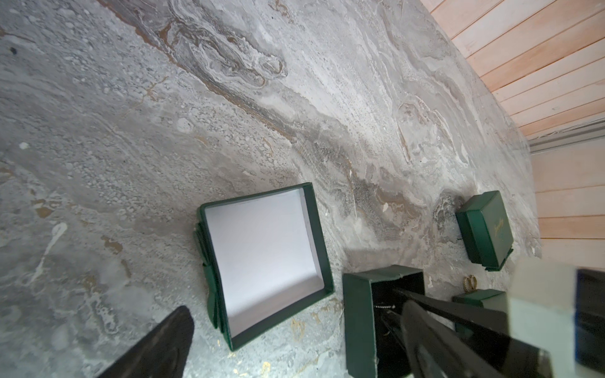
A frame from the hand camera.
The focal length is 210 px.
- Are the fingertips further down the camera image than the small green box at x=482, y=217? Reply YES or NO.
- YES.
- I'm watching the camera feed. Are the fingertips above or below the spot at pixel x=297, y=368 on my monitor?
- The fingertips appear above the spot at pixel x=297, y=368 in the frame.
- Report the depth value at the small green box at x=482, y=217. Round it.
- Relative to the camera, the small green box at x=482, y=217 sits at a depth of 30 centimeters.
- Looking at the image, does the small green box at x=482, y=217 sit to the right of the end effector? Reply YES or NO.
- YES.
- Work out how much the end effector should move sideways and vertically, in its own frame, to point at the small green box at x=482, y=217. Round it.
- To line the gripper up with the small green box at x=482, y=217 in its own frame, it should move 26 centimeters right and 7 centimeters down.
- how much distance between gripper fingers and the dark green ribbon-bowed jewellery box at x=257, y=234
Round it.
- The separation between the fingertips and the dark green ribbon-bowed jewellery box at x=257, y=234 measures 8 centimeters.
